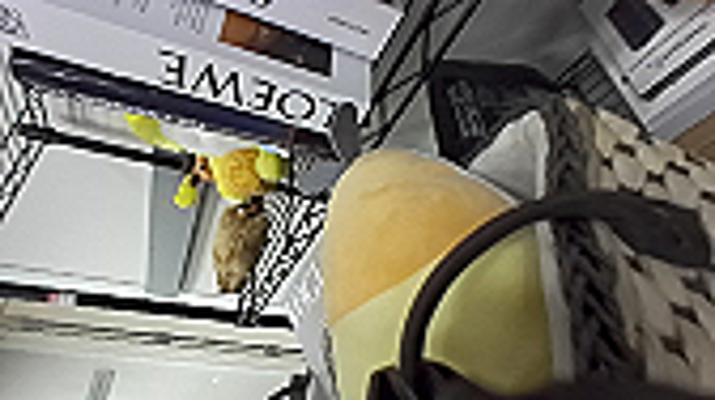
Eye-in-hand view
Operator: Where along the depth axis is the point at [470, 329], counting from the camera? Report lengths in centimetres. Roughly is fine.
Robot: 11 cm.
